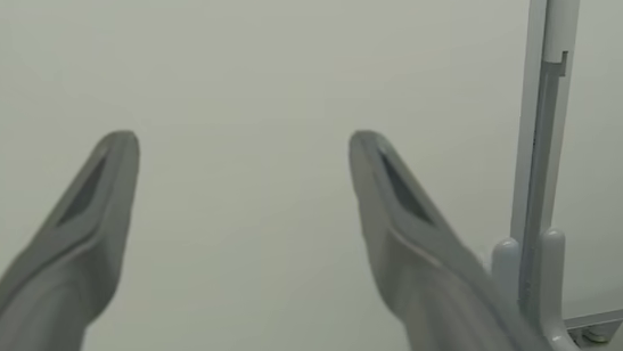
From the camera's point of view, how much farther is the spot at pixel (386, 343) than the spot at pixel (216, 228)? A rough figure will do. 15 centimetres.
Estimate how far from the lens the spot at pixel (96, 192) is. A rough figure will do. 9 centimetres.
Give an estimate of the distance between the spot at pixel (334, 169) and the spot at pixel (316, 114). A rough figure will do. 8 centimetres.
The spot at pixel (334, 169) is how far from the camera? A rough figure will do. 69 centimetres.
